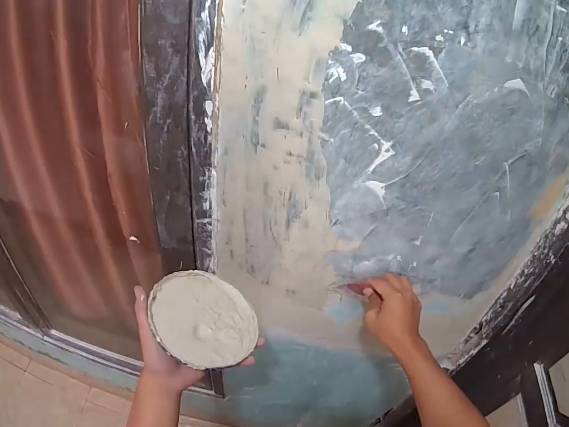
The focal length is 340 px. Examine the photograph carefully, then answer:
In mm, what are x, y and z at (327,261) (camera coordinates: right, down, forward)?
(74, 83, 582)

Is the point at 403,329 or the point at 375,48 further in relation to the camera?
the point at 403,329

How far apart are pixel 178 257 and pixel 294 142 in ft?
1.099

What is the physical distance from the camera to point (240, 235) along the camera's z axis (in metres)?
0.564

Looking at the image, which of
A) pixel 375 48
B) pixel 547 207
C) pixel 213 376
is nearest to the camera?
pixel 375 48

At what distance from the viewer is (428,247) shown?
53.8 centimetres

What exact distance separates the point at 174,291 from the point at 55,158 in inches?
30.00

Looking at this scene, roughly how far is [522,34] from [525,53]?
1.04 inches

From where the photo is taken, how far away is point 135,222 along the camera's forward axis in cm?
97.5

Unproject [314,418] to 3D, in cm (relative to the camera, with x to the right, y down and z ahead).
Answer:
(10.9, 76.5, 110.8)

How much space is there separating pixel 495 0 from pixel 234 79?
344 millimetres

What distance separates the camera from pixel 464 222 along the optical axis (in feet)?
1.632

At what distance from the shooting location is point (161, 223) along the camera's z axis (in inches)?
22.92

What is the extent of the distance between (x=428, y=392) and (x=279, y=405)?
0.786 meters

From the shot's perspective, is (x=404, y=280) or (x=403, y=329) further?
(x=404, y=280)

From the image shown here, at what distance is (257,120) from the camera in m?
0.435

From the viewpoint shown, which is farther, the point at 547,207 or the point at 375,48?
the point at 547,207

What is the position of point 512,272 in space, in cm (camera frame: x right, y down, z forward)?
(44.4, 11.8, 55.2)

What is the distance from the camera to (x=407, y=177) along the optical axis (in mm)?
461

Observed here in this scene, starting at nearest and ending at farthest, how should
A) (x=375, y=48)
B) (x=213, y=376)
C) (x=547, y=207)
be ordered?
(x=375, y=48)
(x=547, y=207)
(x=213, y=376)

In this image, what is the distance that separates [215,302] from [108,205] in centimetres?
65.2

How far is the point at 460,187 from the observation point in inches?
18.05

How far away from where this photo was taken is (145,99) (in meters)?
0.443
